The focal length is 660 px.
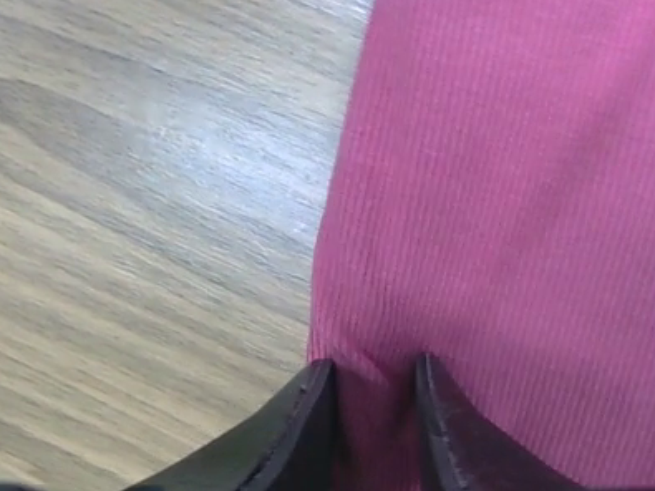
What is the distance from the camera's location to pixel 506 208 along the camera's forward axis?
13.4cm

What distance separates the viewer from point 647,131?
123mm

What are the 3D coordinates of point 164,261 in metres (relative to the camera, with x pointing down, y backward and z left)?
(0.004, -0.162, 0.038)

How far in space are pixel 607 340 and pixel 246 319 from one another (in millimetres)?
83

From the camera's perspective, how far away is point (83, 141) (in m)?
0.160

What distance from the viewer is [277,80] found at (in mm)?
143

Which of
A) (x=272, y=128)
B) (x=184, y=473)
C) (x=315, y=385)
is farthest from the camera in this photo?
(x=272, y=128)

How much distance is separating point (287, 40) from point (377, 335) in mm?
65

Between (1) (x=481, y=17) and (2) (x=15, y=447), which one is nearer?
(1) (x=481, y=17)

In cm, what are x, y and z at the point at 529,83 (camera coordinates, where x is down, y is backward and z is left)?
(-3.2, -12.8, -4.0)

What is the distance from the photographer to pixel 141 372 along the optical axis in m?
0.172

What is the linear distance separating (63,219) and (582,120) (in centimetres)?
12.3

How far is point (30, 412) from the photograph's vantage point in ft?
0.610

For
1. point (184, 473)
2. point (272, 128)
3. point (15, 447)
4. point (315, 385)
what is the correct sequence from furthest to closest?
1. point (15, 447)
2. point (272, 128)
3. point (315, 385)
4. point (184, 473)

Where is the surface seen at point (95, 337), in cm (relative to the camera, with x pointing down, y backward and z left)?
(2.4, -17.3, 5.9)

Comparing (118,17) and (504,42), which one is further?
(118,17)

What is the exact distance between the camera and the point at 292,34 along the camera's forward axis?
0.140 meters

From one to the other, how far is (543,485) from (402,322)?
0.234 feet

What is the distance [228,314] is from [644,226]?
96mm

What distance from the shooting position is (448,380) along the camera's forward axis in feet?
0.408

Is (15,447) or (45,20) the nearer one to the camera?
(45,20)

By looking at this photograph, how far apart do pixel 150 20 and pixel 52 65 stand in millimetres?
27

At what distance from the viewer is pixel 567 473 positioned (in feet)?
0.461
